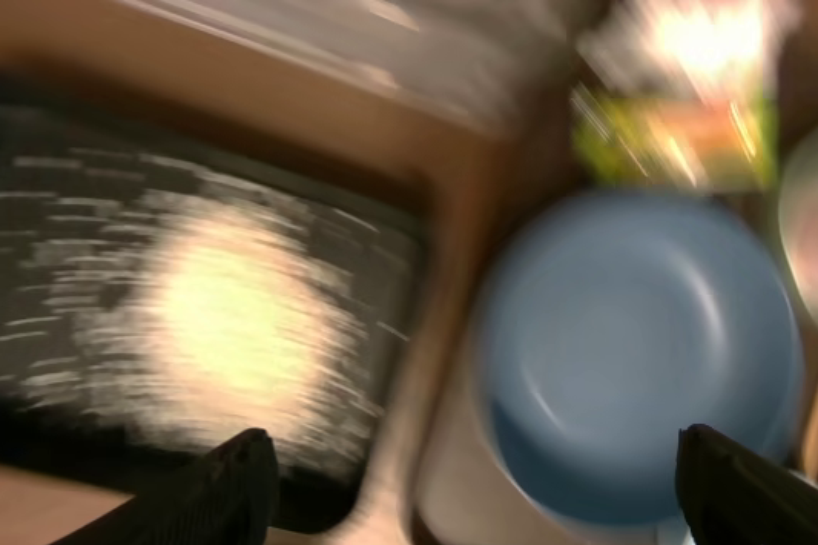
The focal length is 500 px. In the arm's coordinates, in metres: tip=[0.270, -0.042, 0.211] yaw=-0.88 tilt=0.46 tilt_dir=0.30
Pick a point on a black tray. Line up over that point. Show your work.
Black tray: pixel (60, 152)
Spot straight below the gripper: (404, 318)
Gap right in the picture ≈ -0.191 m
Gap up in the picture ≈ 0.093 m
Picture right, in the arm's axes = (cos(yaw), sin(yaw)) = (cos(-0.88), sin(-0.88)) = (0.637, -0.771)
Picture up, in the arm's axes = (-sin(yaw), cos(yaw)) = (0.771, 0.637)
Move = gap right × picture right + gap up × picture up = -0.191 × (0.637, -0.771) + 0.093 × (0.771, 0.637) = (-0.050, 0.207) m
New position = tip + move = (0.270, -0.042) + (-0.050, 0.207) = (0.220, 0.165) m
Distance to move = √((-0.050)² + 0.207²) = 0.213 m
Lined up to begin with (within 0.02 m)? 0.213 ≥ 0.02, so no
